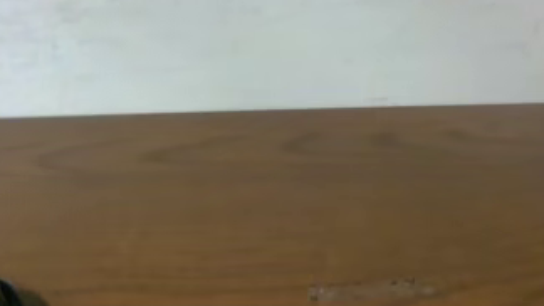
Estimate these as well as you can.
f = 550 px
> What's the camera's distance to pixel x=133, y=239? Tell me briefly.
41.6 cm, roughly.
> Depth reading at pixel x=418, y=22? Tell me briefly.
It's 57.4 cm away.
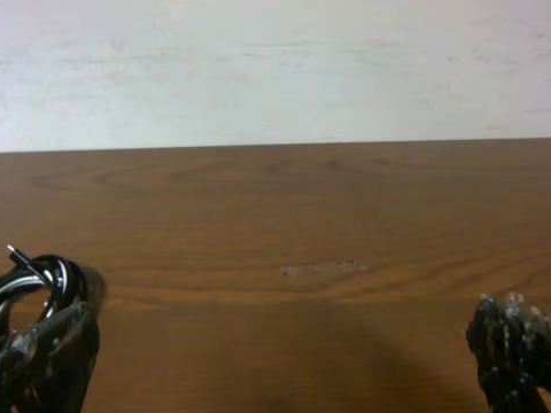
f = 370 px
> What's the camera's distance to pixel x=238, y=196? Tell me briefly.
47.8 cm, roughly.
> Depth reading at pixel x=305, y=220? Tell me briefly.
It's 42.7 cm away.
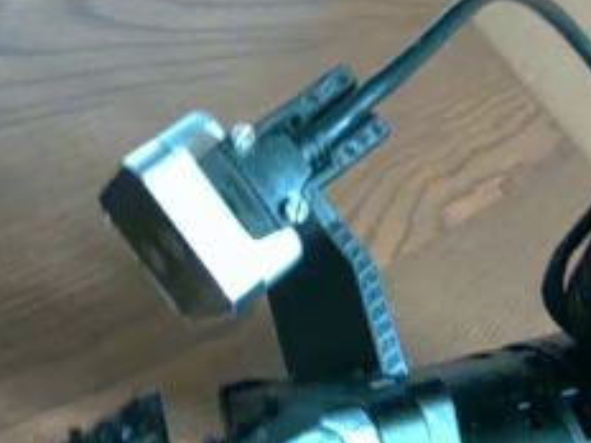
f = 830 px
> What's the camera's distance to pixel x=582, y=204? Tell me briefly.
81.6 cm, roughly.
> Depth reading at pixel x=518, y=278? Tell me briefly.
It's 69.2 cm away.
